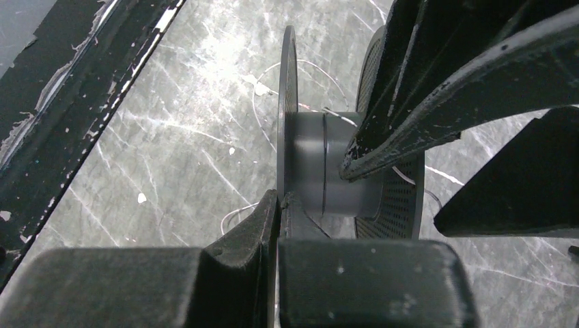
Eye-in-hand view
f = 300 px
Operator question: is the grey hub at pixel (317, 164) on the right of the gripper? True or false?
true
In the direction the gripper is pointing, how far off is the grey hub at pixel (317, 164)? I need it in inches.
That'd be 1.4 in.
